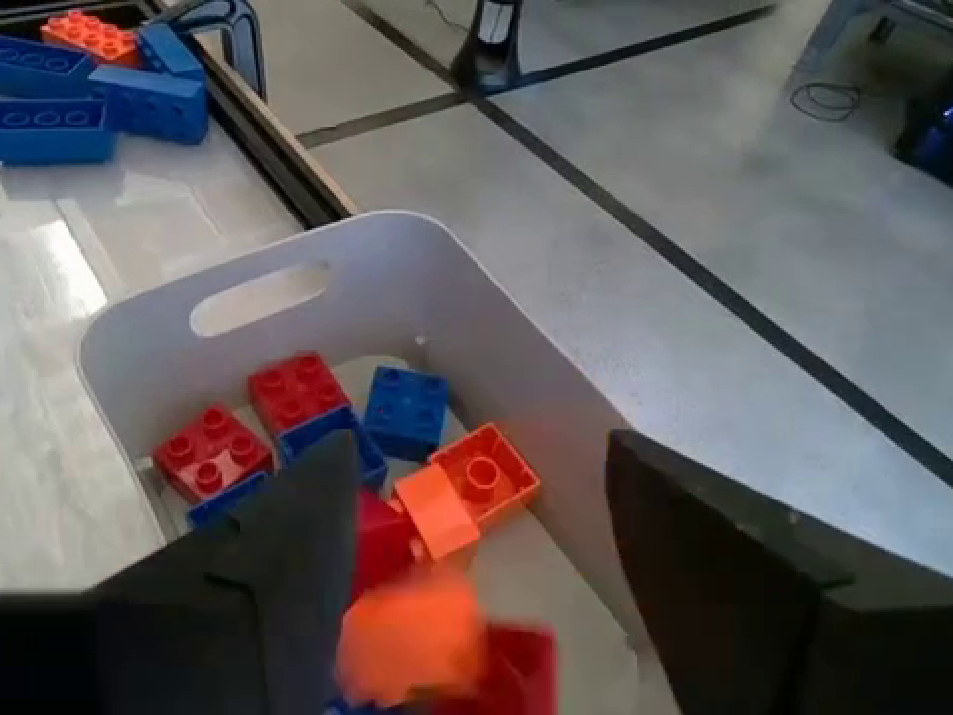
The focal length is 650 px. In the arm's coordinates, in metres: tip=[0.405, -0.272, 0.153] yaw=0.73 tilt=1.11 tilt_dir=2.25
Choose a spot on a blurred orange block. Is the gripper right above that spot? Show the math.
Blurred orange block: at (413, 634)
Spot straight below the gripper: (418, 643)
Gap right in the picture: about -0.002 m
Gap up in the picture: about 0.003 m
Picture right, in the arm's axes = (cos(yaw), sin(yaw)) = (cos(0.73), sin(0.73)) = (0.745, 0.667)
Picture up, in the arm's axes = (-sin(yaw), cos(yaw)) = (-0.667, 0.745)
Move = gap right * picture right + gap up * picture up = -0.002 * (0.745, 0.667) + 0.003 * (-0.667, 0.745) = (-0.003, 0.001) m
New position = tip + move = (0.405, -0.272) + (-0.003, 0.001) = (0.402, -0.271) m
Distance to move = sqrt((-0.003)^2 + 0.001^2) = 0.003 m
Lined up (within 0.02 m)? 0.003 < 0.02, so yes
